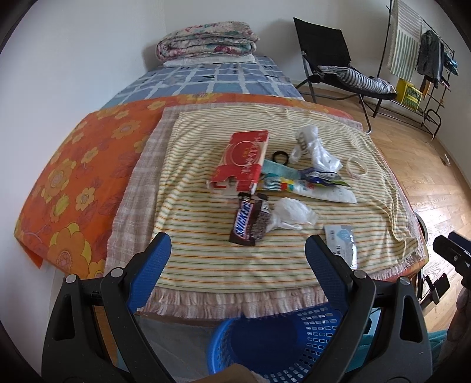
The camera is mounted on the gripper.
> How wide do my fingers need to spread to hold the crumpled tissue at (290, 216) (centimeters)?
about 4.6 cm
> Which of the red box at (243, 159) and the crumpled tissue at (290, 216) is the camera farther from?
the red box
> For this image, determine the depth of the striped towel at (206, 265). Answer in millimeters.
about 228 mm
